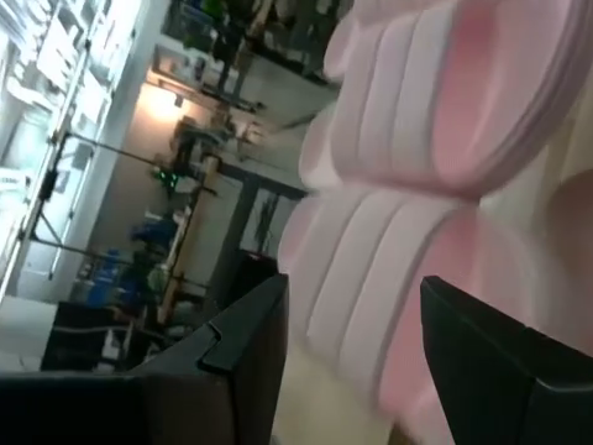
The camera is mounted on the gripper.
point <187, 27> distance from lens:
4.16 meters.
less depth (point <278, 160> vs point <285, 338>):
Point <285, 338>.
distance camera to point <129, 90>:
4.20 meters.
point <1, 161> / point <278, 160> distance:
2.75 meters.
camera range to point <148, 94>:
4.23 meters.
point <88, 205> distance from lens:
4.11 meters.
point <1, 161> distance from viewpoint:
4.15 meters.
